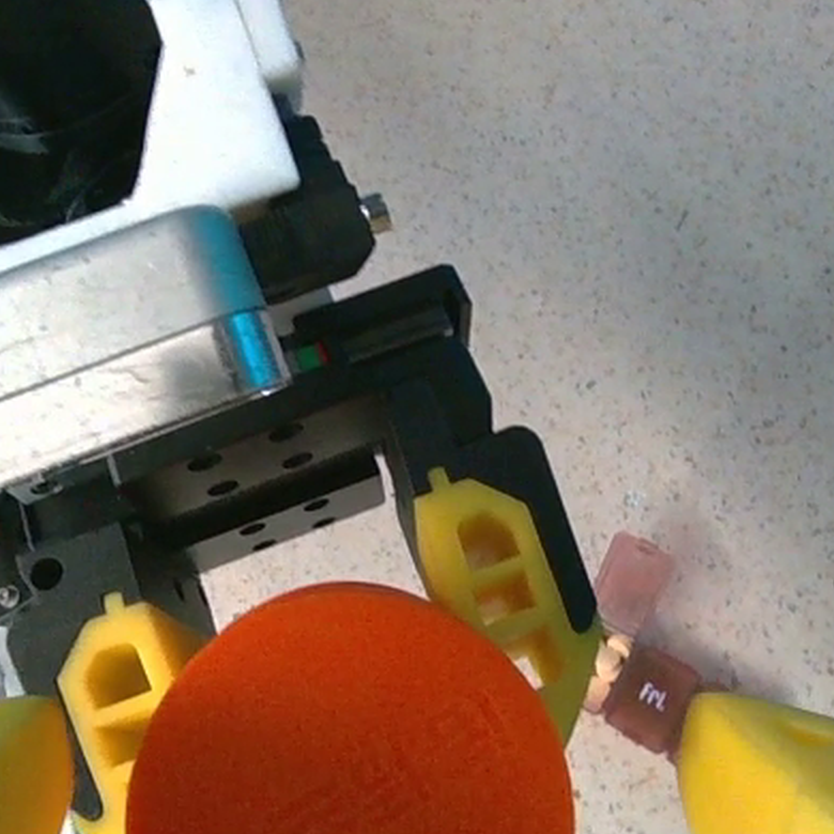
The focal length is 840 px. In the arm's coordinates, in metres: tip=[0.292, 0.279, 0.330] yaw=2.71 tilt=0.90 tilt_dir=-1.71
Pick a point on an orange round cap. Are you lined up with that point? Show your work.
Orange round cap: at (349, 764)
Where the gripper would land if lowered vertically: (372, 736)
Offset right in the picture: about -0.001 m
Offset up in the picture: about -0.004 m
Picture right, in the arm's axes = (cos(yaw), sin(yaw)) = (cos(2.71), sin(2.71)) = (-0.908, 0.418)
Picture up, in the arm's axes = (-sin(yaw), cos(yaw)) = (-0.418, -0.908)
Move = offset right * picture right + offset up * picture up = -0.001 * (-0.908, 0.418) + (-0.004) * (-0.418, -0.908) = (0.003, 0.003) m
Goal = tip + move = (0.292, 0.279) + (0.003, 0.003) = (0.295, 0.282) m
Distance to move = sqrt(0.003^2 + 0.003^2) = 0.004 m
Lined up (within 0.02 m)? 0.004 < 0.02, so yes
